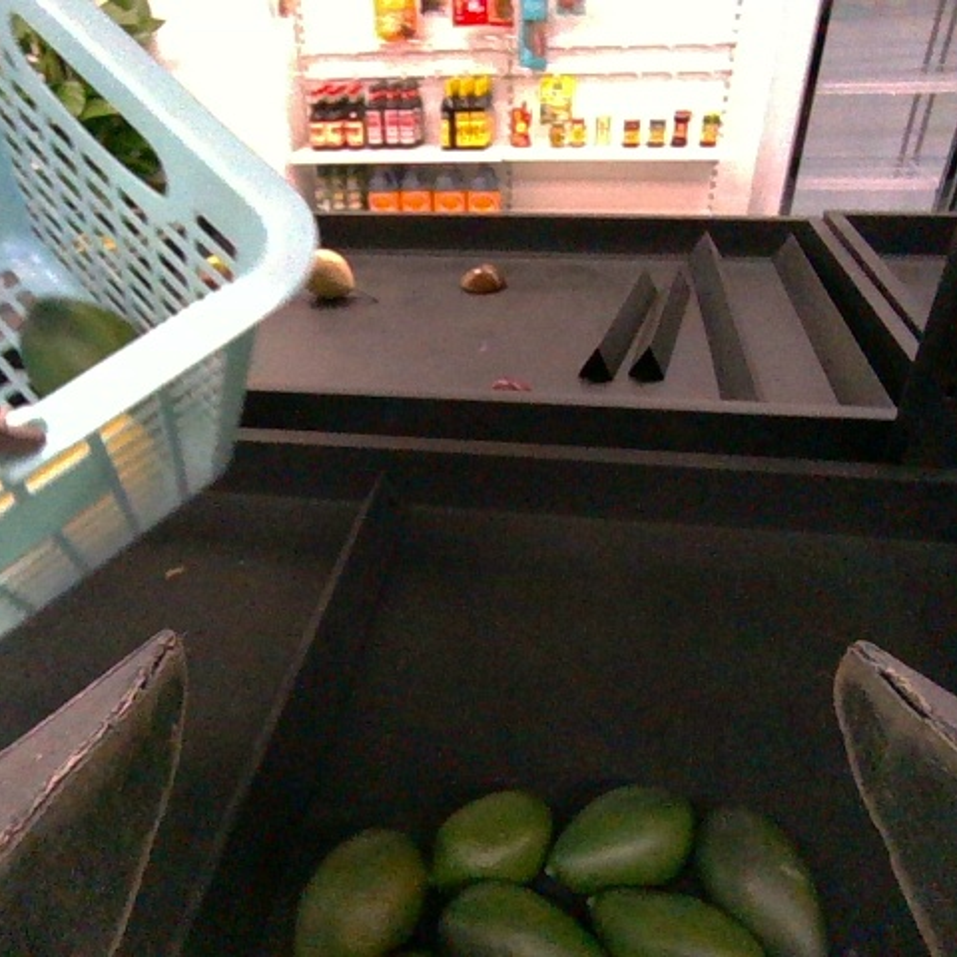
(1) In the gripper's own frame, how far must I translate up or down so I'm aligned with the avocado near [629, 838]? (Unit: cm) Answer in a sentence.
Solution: You'd move 35.3 centimetres down.
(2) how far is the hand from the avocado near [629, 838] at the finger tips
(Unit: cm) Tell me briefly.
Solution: Distance from the fingertips to the avocado near [629, 838]: 43.4 centimetres.
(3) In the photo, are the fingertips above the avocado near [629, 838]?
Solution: Yes.
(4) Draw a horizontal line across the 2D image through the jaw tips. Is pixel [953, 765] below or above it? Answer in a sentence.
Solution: Pixel [953, 765] appears below the jaw tips in the 2D image.
